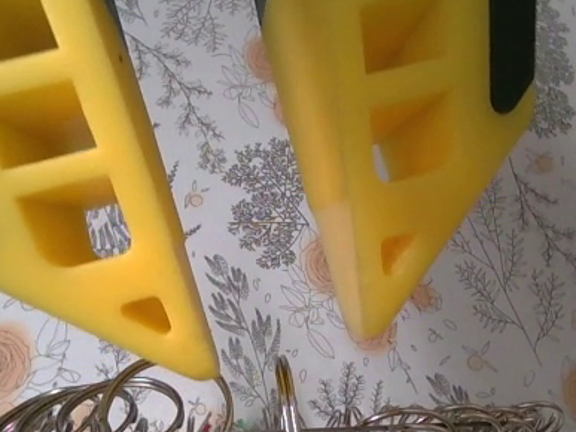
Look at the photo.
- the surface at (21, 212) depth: 6.7cm
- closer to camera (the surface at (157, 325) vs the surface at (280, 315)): the surface at (157, 325)
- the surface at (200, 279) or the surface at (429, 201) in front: the surface at (429, 201)
